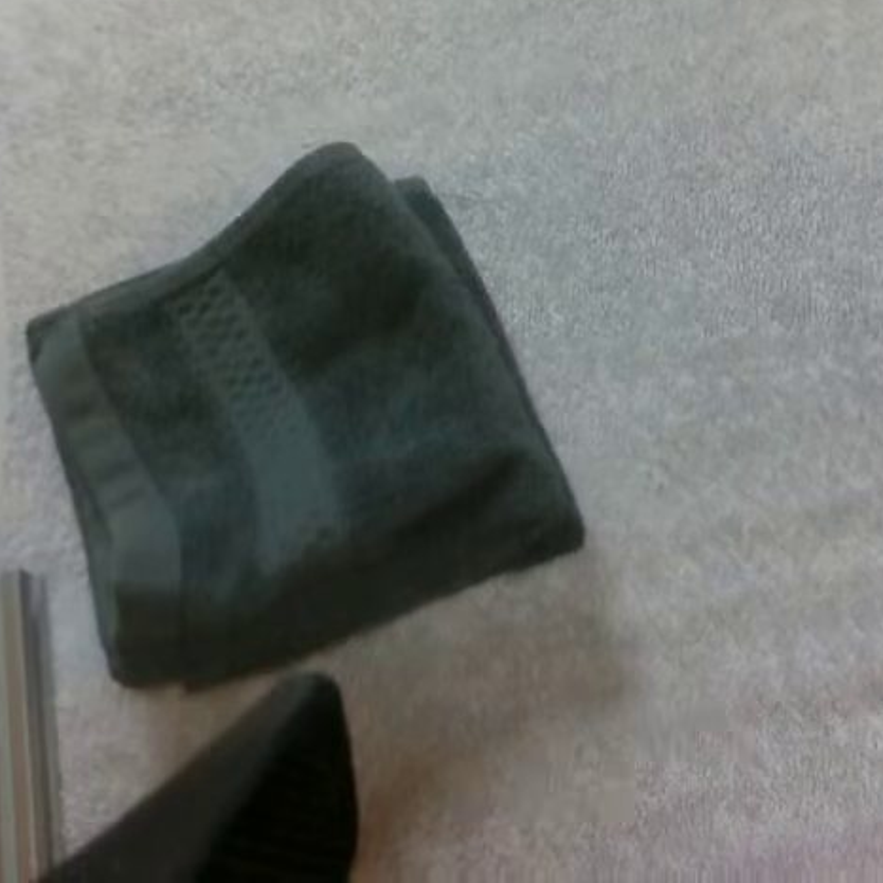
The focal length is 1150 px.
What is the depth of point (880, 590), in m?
0.373
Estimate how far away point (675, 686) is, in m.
0.367
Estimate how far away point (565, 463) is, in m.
0.395
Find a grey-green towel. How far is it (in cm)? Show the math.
Pixel: (302, 442)
Endpoints: (210, 242), (359, 627)
Span in pixels = sqrt((359 - 210)**2 + (627 - 242)**2) = 413 px
Real span ~ 13.7 cm
Depth = focal length * real span / span in pixels = 1150 * 13.7 / 413 = 38.1 cm
